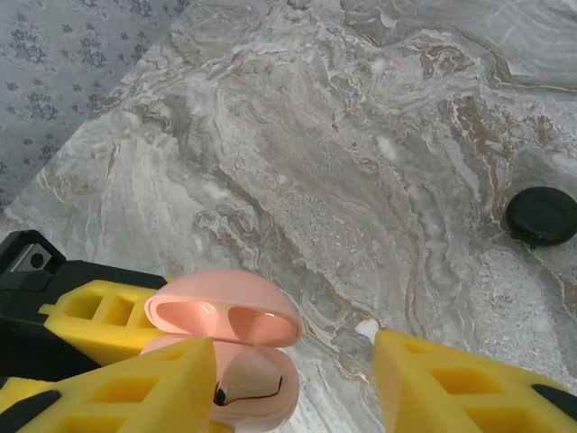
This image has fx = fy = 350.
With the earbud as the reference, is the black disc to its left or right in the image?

right

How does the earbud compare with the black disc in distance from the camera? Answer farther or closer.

closer

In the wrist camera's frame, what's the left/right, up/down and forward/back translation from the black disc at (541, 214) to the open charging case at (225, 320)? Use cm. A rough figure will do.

22 centimeters to the left; 3 centimeters down; 17 centimeters back

